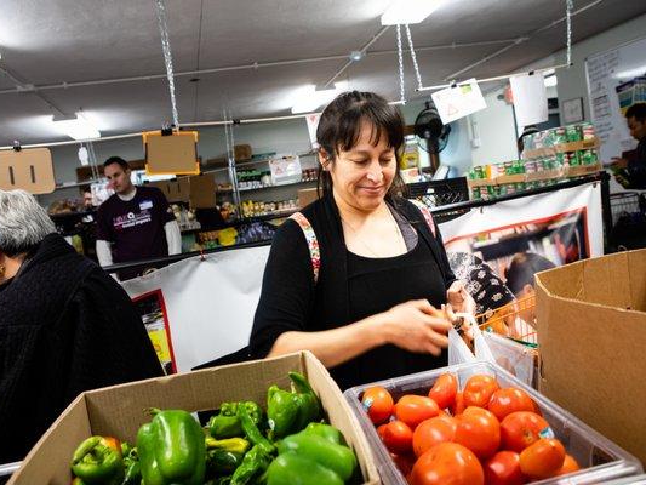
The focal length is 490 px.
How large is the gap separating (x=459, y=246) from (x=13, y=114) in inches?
282

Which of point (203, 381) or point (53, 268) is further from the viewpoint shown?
point (53, 268)

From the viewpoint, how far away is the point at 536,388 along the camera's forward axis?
3.30 feet

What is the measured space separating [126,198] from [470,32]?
4680 millimetres

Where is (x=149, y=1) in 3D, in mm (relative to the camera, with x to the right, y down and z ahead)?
(-1395, -1938, 3957)

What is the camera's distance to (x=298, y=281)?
130cm

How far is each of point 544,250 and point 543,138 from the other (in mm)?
2470

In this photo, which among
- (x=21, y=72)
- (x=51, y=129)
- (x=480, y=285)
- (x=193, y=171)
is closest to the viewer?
(x=480, y=285)

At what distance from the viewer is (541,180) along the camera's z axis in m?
4.55

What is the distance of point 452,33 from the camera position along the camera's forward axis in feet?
20.3

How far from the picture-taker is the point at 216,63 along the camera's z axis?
5.96 metres

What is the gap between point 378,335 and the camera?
1.15m

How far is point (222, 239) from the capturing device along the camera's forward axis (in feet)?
22.4

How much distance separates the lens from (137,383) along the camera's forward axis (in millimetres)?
906

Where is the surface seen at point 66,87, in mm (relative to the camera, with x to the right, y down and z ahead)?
(-3174, -1910, 6088)

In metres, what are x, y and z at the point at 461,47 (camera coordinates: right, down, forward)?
(1.98, -2.79, 6.96)

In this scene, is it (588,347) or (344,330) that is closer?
(588,347)

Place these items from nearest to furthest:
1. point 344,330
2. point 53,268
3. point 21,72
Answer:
1. point 344,330
2. point 53,268
3. point 21,72

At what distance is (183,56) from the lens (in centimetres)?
553

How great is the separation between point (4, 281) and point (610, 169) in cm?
774

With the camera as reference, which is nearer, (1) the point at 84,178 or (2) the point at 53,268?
(2) the point at 53,268

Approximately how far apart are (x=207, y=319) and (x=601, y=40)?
24.9 ft

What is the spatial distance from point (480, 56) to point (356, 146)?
7.40 metres
